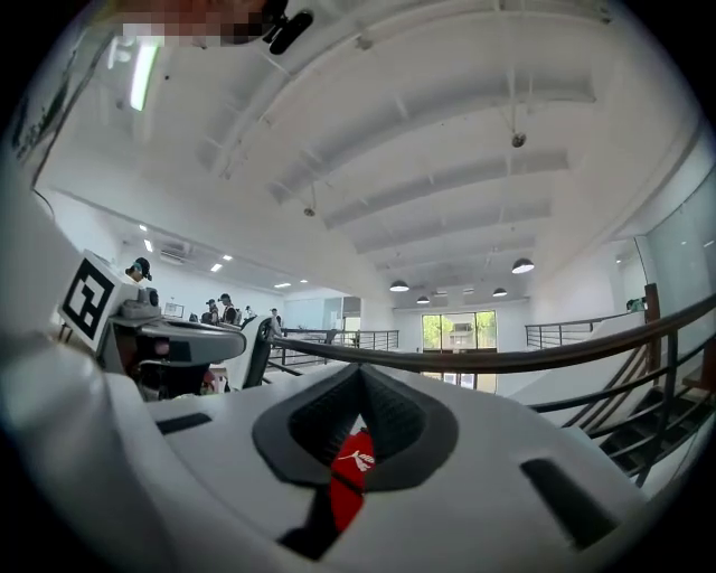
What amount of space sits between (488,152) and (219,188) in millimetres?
4807

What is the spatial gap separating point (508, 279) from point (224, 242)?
8.861m

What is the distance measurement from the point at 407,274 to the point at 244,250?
575.6 cm

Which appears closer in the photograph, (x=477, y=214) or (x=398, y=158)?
(x=398, y=158)

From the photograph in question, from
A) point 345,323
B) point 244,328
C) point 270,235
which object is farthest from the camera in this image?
point 345,323

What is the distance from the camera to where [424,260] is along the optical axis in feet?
18.324

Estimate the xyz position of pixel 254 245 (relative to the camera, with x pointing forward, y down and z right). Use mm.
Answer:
(3097, -756, -2138)

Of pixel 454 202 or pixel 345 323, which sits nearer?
pixel 454 202

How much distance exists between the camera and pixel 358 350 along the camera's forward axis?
894mm

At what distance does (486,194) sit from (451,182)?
0.945m

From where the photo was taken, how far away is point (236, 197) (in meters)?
2.649

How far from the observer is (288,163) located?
2.537 metres

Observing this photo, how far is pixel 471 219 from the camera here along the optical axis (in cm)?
378.3

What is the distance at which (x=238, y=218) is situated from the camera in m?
2.766

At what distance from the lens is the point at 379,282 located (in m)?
6.941

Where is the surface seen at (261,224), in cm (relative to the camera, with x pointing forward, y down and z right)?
(316.4, -122.5, -205.7)

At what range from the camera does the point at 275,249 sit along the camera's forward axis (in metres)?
3.496

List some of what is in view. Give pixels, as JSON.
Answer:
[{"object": "white logo", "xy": [359, 462]}]
